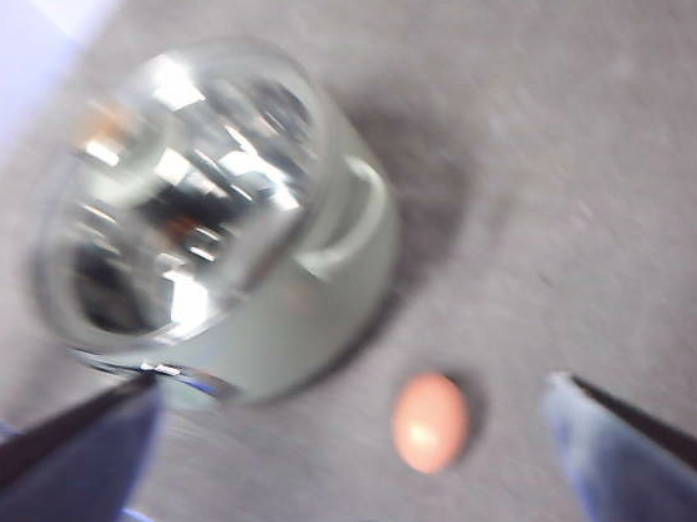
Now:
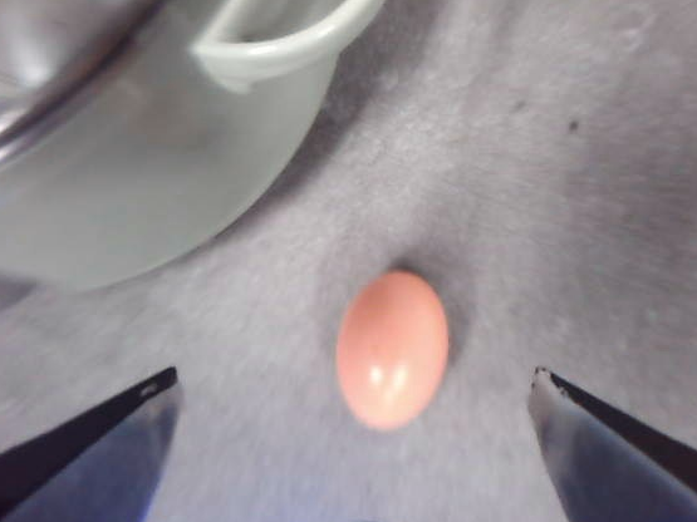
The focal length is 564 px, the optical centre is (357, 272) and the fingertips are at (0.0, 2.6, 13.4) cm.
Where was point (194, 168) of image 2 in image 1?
[309, 319]
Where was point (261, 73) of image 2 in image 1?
[334, 268]
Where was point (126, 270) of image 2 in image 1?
[278, 382]
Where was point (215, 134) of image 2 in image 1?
[320, 305]
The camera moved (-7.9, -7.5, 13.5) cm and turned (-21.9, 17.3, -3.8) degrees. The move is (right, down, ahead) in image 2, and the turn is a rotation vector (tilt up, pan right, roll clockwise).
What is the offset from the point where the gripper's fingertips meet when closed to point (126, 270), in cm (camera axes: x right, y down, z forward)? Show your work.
Same point in image 1: (278, 382)
Lens distortion: small
Without the rotation = (278, 382) rotated by (21.9, -17.3, 3.8) degrees = (88, 150)
Parallax in y = 150 - 270 = -120 px
Pixels from centre = 150 - 272 = -122 px
Depth = (focal length × move down - pixels from centre × move ahead) / parallax = (564 × (-7.5) - (-122) × 13.5) / (-120) = (-4230 - (-1647)) / (-120) = -2583 / (-120) = 21.5 cm
Right of the camera = (x - centre x) × depth / focal length = (126 - 357) × 21.5 / 564 = -8.8 cm
Down from the camera = (y - centre y) × depth / focal length = (270 - 272) × 21.5 / 564 = -0.1 cm
From the fingertips = (right, down, depth) - fingertips = (-8.8, -0.1, 21.5) - (0.0, 2.6, 13.4) = (-8.8, -2.7, 8.1) cm
If I closed now, would that point be between the fingertips? no
